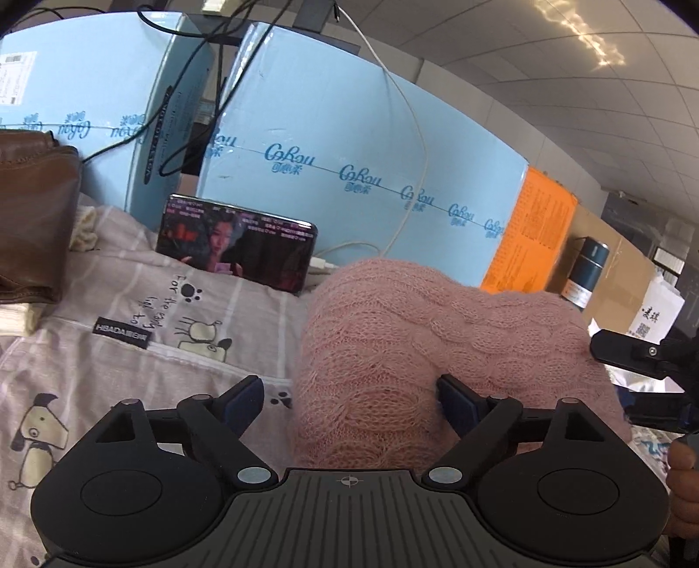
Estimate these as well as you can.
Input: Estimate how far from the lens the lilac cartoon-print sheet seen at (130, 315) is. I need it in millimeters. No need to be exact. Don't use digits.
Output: two hundred five millimetres
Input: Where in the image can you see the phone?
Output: (238, 242)
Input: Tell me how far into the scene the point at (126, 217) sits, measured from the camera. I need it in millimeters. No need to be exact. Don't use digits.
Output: two hundred seventy-eight millimetres
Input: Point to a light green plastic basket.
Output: can't see any light green plastic basket
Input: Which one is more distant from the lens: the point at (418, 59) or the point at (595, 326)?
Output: the point at (418, 59)
